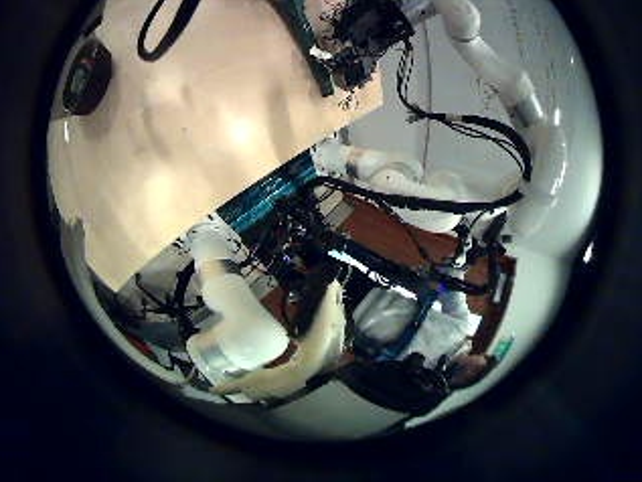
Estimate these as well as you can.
Give the depth of point (345, 59) relative to the camera. (Unit: cm) Leave out the unit.
=> 14.7
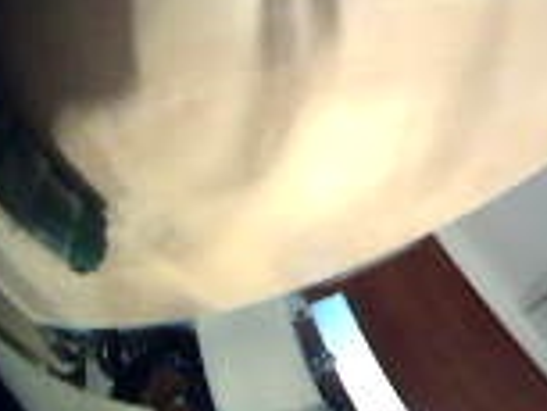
Give the depth of point (484, 101) relative to the camera. (Unit: cm) Leave out the unit.
=> 10.3
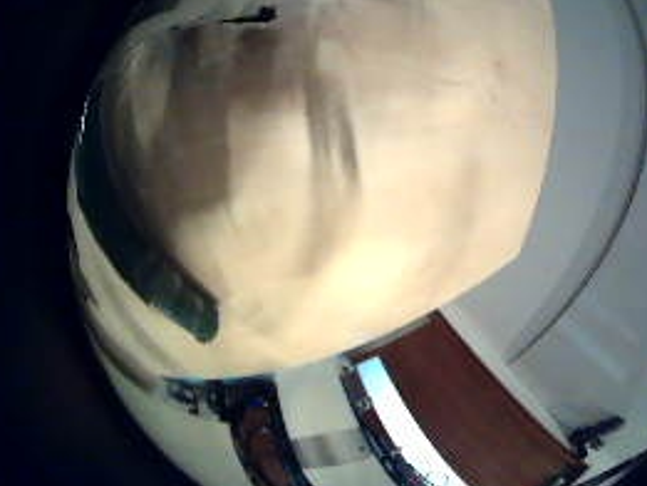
Give the depth of point (511, 301) relative to the camera. (Unit: cm) Leave out the unit.
=> 61.1
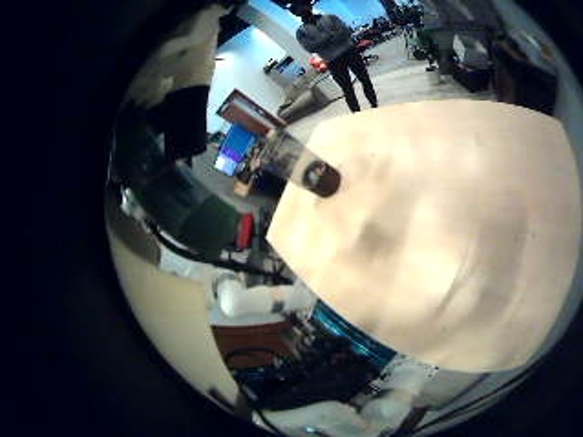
Give the depth of point (417, 117) relative to the camera. (Unit: cm) Leave out the unit.
=> 22.2
